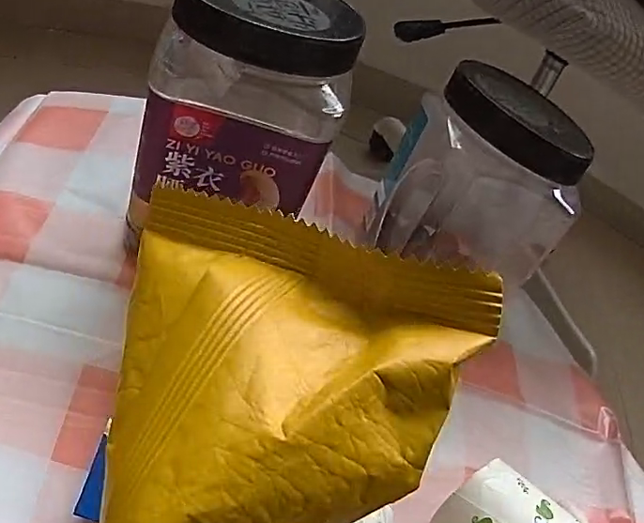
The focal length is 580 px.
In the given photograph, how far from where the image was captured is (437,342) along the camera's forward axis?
0.093m

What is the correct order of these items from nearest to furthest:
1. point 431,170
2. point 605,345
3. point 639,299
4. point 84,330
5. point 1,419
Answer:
point 1,419
point 84,330
point 431,170
point 605,345
point 639,299

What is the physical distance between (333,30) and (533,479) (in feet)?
0.915

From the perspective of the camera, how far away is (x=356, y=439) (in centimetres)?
8.3

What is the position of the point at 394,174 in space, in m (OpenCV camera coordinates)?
(0.048, -0.057, 0.369)

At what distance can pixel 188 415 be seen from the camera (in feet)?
0.271

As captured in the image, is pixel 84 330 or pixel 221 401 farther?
pixel 84 330

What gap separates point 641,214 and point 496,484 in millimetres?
1325

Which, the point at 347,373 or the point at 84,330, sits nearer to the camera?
the point at 347,373

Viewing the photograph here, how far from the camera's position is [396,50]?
116.3cm

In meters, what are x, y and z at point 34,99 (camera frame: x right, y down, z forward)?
(-0.224, -0.145, 0.427)

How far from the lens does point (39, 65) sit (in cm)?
97.9

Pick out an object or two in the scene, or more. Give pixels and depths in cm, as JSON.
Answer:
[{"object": "yellow snack wrapper", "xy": [277, 405], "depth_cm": 8.3}]

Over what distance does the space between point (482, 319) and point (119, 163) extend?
1.140 ft

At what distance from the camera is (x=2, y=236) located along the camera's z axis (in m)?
0.313

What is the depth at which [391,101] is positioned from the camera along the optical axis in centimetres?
123.0

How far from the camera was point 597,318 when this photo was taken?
3.342ft

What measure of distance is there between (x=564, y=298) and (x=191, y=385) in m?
1.039
